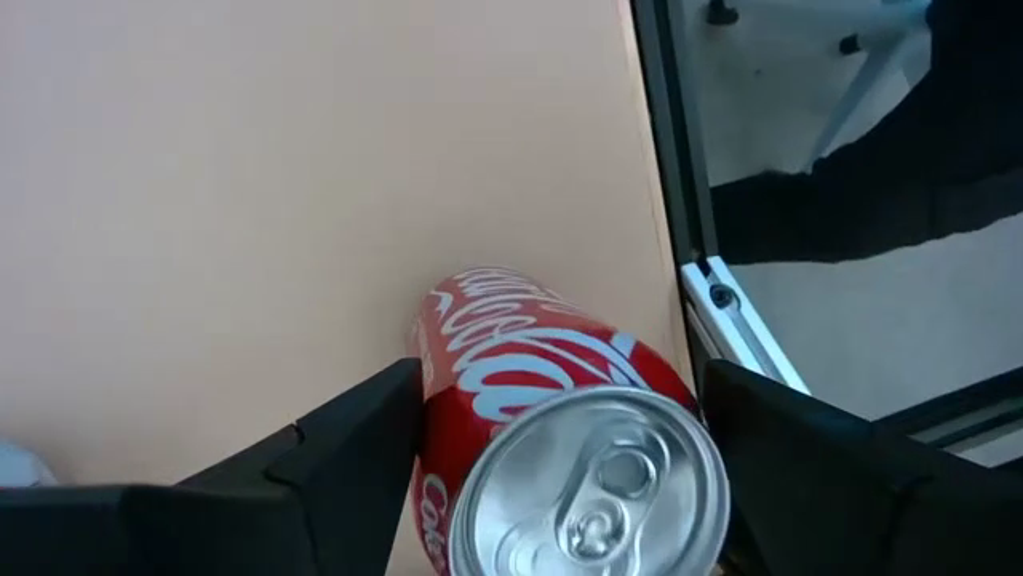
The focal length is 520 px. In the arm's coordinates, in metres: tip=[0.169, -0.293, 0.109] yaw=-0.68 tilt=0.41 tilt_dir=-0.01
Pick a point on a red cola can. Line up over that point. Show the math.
Red cola can: pixel (553, 424)
Going straight down, the gripper lands at: (564, 383)
Error right in the image ≈ -0.014 m
Error up in the image ≈ 0.001 m
Image right, in the arm's axes = (cos(yaw), sin(yaw)) = (cos(-0.68), sin(-0.68)) = (0.778, -0.629)
Image up, in the arm's axes = (-sin(yaw), cos(yaw)) = (0.629, 0.778)
Move = error right × image right + error up × image up = -0.014 × (0.778, -0.629) + 0.001 × (0.629, 0.778) = (-0.010, 0.010) m
Goal = tip + move = (0.169, -0.293) + (-0.010, 0.010) = (0.159, -0.283) m
Length of the move = √((-0.010)² + 0.010²) = 0.014 m
Lined up before moving (within 0.02 m)? 0.014 < 0.02, so yes
